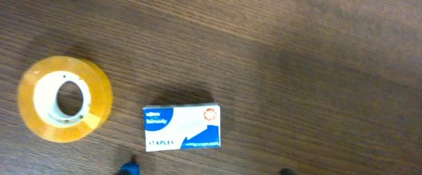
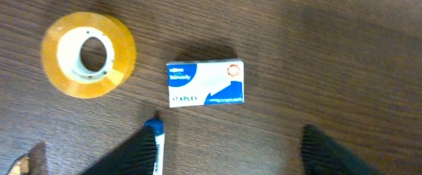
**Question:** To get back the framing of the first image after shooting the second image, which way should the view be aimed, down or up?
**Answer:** up

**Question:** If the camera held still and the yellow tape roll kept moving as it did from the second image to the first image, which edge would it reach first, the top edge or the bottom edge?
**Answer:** the bottom edge

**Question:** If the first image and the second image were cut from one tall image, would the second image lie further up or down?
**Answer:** down

